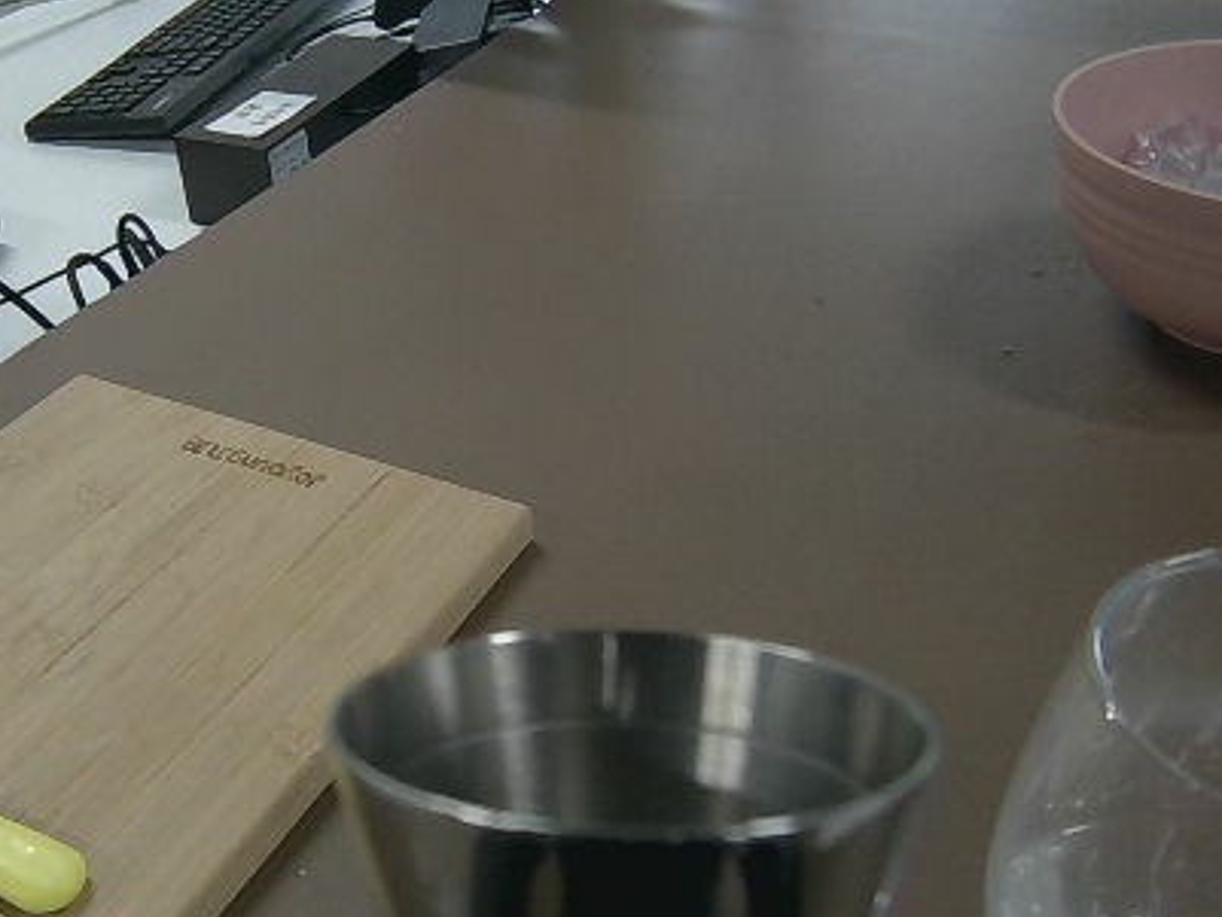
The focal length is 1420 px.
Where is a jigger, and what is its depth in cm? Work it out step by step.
Pixel: (632, 833)
Opposite edges: (385, 900), (882, 900)
Span in pixels = 882 - 385 = 497 px
Physical span ≈ 6.4 cm
Depth = focal length × physical span / span in pixels = 1420 × 6.4 / 497 = 18.3 cm
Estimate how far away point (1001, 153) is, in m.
0.826
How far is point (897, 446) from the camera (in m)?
0.598
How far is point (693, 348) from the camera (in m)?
0.673
